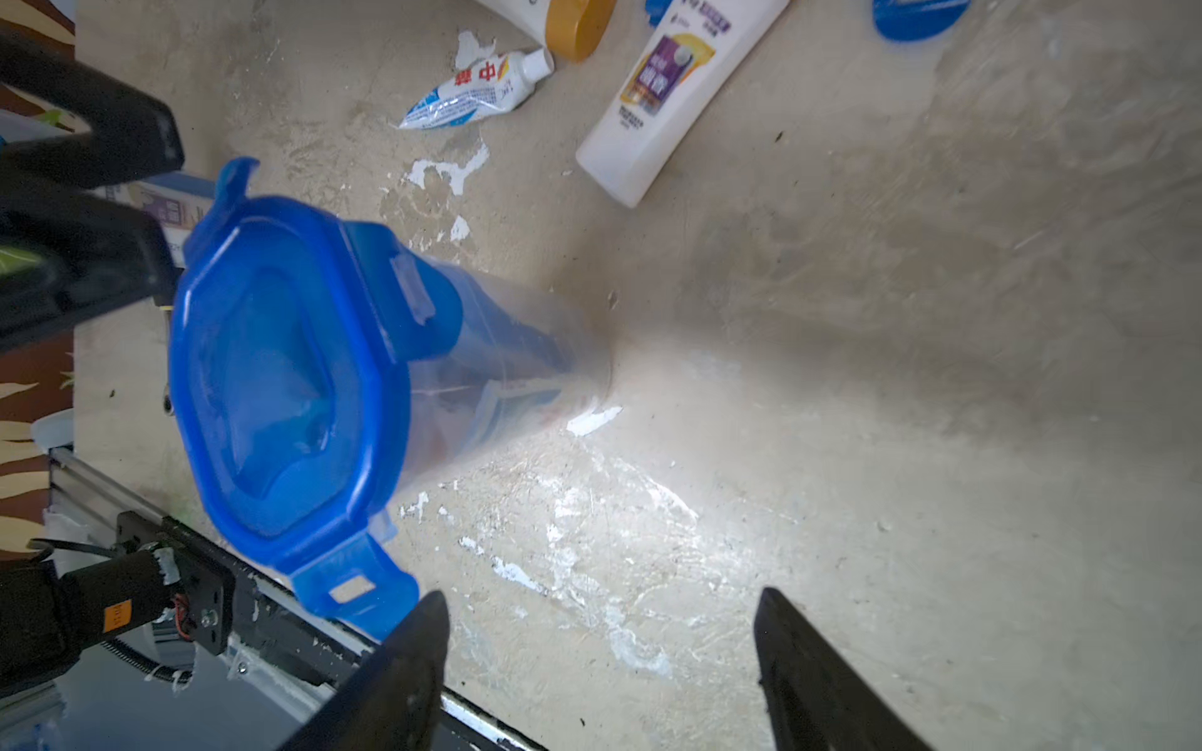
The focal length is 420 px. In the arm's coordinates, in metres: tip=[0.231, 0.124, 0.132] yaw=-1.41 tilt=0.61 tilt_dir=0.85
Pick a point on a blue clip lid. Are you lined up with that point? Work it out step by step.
Blue clip lid: pixel (280, 389)
Spot straight below the gripper: (702, 483)
Error right in the picture ≈ -0.073 m
Error up in the picture ≈ 0.047 m
Picture right, in the arm's axes = (cos(yaw), sin(yaw)) = (cos(-1.41), sin(-1.41)) = (0.160, -0.987)
Picture up, in the arm's axes = (-sin(yaw), cos(yaw)) = (0.987, 0.160)
Move = error right * picture right + error up * picture up = -0.073 * (0.160, -0.987) + 0.047 * (0.987, 0.160) = (0.035, 0.080) m
Target = tip + move = (0.231, 0.124) + (0.035, 0.080) = (0.266, 0.204) m
Distance to move = sqrt(0.035^2 + 0.080^2) = 0.087 m
Lined up (within 0.02 m)? 0.087 >= 0.02, so no
